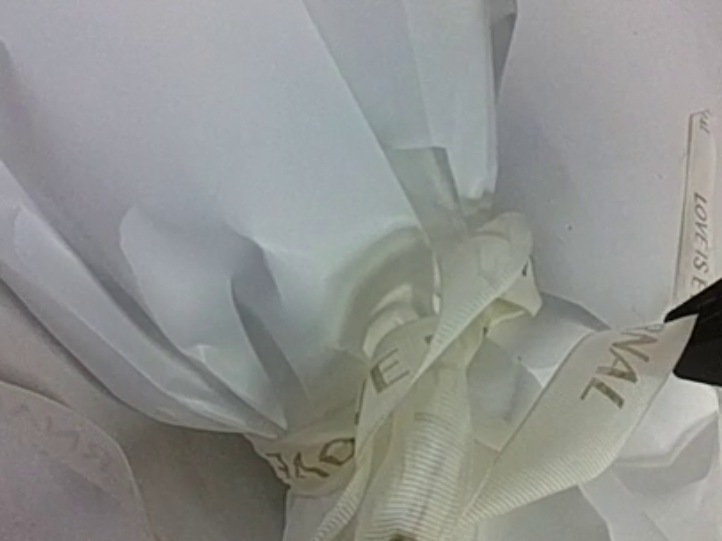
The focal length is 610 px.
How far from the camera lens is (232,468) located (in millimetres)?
155

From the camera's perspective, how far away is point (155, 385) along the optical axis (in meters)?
0.106

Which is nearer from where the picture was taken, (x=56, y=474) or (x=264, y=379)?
(x=264, y=379)

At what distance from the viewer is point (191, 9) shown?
86 millimetres

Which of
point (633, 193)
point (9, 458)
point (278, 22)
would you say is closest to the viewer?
point (278, 22)

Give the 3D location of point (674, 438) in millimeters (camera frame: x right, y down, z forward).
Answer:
(96, 53, 164)

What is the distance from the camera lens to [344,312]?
10.3 cm

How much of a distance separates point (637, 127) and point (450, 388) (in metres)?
0.231

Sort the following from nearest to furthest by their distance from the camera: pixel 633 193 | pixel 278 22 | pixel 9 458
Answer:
pixel 278 22 → pixel 9 458 → pixel 633 193

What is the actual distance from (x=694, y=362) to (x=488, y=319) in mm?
58

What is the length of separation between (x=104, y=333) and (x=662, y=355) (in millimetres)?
116

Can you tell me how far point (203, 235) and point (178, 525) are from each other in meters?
0.092

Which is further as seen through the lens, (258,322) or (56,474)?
(56,474)

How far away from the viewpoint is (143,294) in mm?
95

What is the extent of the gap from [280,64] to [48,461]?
111mm

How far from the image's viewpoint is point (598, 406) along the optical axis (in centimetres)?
11.3

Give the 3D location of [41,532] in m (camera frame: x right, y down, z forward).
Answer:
(-0.081, 0.065, 0.128)

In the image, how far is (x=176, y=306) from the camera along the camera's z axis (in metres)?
0.096

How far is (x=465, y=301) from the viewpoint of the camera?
11.1 centimetres

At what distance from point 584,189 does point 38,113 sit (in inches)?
8.55

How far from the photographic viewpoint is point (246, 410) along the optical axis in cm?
11.2

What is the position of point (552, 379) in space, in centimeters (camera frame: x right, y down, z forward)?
(4.0, 2.3, 12.1)

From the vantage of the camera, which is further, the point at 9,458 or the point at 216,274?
the point at 9,458
